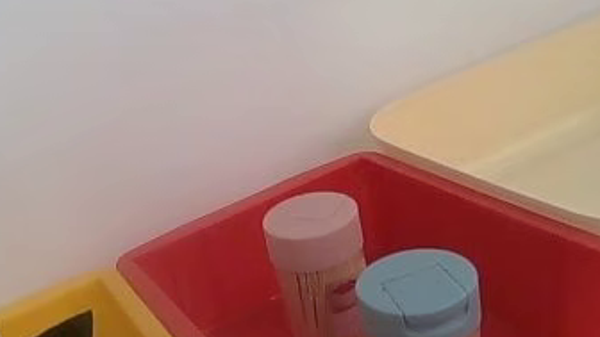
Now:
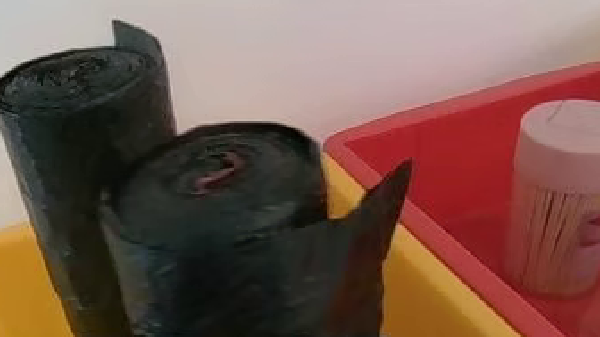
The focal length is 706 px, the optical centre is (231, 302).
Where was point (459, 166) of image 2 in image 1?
[247, 260]
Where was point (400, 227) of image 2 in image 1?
[157, 326]
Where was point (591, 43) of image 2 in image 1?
[364, 135]
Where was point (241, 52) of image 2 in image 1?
[42, 197]
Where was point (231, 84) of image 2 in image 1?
[39, 224]
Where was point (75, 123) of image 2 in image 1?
out of view
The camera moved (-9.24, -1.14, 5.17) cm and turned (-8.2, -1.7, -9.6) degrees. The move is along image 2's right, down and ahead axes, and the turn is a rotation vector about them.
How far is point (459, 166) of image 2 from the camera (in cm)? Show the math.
In image 1: (247, 260)
Lens distortion: small
With the camera's turn undone = (247, 260) rotated by (8.2, 1.7, 9.6) degrees = (284, 163)
Parallax in x = 284 - 459 = -175 px
Pixels from centre = 284 - 231 = 53 px
Depth = (focal length * move right - pixels from centre * move ahead) / parallax = (706 * (-9.24) - 53 * 5.17) / (-175) = (-6523.44 - 274.01) / (-175) = -6797.45 / (-175) = 38.8 cm
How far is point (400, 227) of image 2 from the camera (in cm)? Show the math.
In image 1: (157, 326)
Lens distortion: small
With the camera's turn undone = (157, 326) rotated by (8.2, 1.7, 9.6) degrees = (183, 214)
Parallax in x = 183 - 400 = -217 px
Pixels from centre = 183 - 231 = -48 px
Depth = (focal length * move right - pixels from centre * move ahead) / parallax = (706 * (-9.24) - (-48) * 5.17) / (-217) = (-6523.44 - (-248.16)) / (-217) = -6275.28 / (-217) = 28.9 cm
